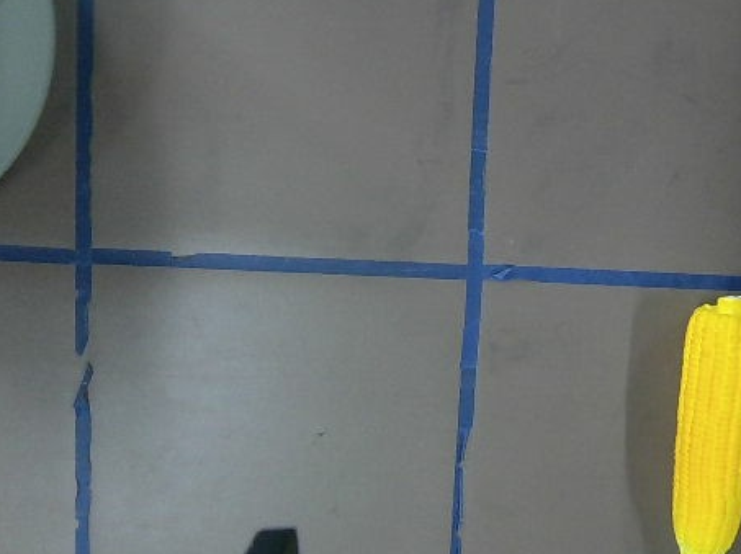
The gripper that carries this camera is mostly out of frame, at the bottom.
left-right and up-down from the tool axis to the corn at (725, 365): right by 13 centimeters / down by 3 centimeters
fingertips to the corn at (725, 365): 31 centimeters
